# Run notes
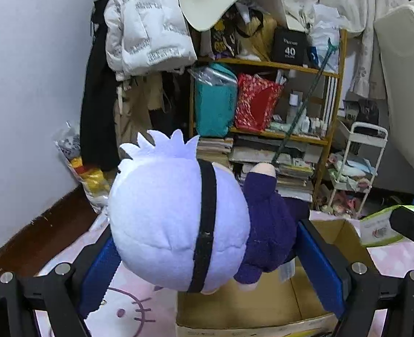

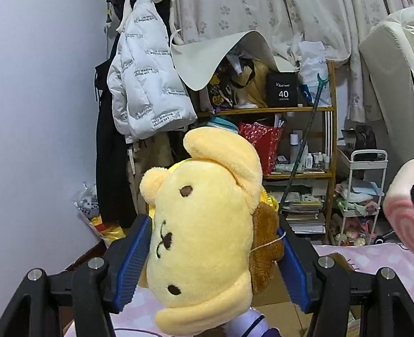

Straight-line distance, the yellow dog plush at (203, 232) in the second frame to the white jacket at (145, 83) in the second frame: 31 inches.
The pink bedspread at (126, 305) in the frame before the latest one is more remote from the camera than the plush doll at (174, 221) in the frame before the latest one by 7 inches.
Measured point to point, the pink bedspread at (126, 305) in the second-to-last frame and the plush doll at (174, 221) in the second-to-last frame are 11 inches apart.
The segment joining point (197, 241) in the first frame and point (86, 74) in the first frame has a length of 41 inches.
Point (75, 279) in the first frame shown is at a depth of 3 inches.
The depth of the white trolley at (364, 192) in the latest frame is 34 inches.
